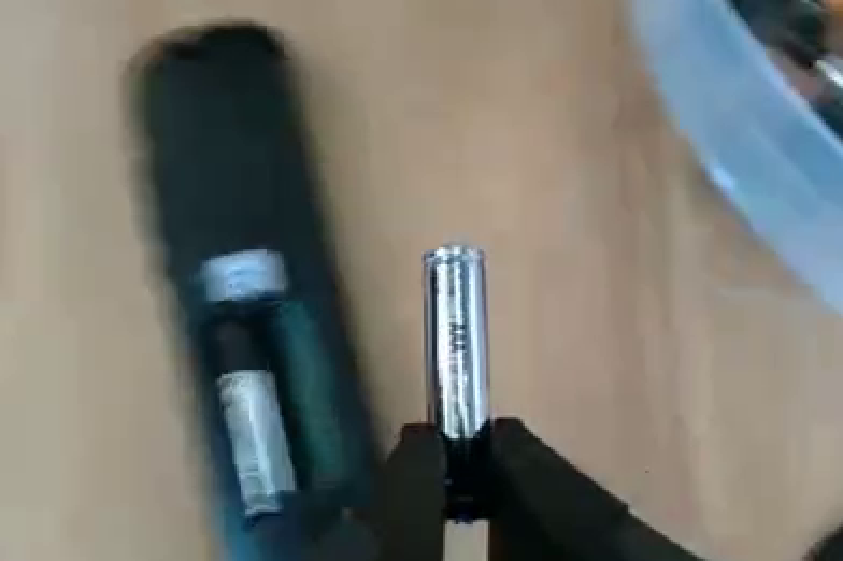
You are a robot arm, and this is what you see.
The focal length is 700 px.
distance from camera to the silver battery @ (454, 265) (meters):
0.107
